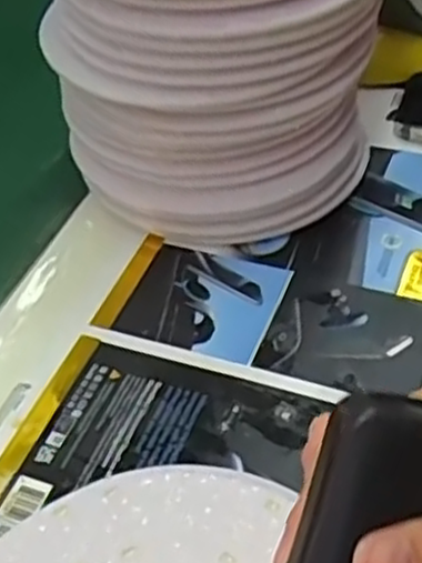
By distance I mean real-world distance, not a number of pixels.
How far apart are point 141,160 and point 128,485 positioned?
212 mm

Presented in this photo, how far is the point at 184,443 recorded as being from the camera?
0.422 meters

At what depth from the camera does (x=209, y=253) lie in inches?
20.52

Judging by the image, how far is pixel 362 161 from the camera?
0.563 metres

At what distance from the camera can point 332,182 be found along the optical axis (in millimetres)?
538

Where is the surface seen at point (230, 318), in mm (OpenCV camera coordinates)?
(12, 22, 483)

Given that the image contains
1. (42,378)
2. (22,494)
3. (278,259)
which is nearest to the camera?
(22,494)

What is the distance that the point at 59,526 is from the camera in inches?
13.98

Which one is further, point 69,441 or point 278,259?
point 278,259

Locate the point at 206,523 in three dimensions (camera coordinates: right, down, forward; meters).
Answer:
(-0.002, 0.105, 0.349)

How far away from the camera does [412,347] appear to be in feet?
1.491

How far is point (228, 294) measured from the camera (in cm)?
49.7

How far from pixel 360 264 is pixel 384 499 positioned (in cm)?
28.7

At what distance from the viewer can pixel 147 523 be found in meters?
0.351

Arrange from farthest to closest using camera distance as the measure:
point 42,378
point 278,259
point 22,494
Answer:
point 278,259 → point 42,378 → point 22,494

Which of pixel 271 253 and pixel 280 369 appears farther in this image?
pixel 271 253

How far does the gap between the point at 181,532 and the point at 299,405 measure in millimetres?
113

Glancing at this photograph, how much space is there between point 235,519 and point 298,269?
0.196m

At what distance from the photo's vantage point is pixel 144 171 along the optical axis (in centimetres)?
50.2

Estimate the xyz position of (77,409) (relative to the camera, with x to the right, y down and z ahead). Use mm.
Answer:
(-73, 70, 447)

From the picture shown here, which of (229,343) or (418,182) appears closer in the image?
(229,343)

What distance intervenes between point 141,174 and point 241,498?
226 millimetres

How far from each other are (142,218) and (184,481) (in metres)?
0.206
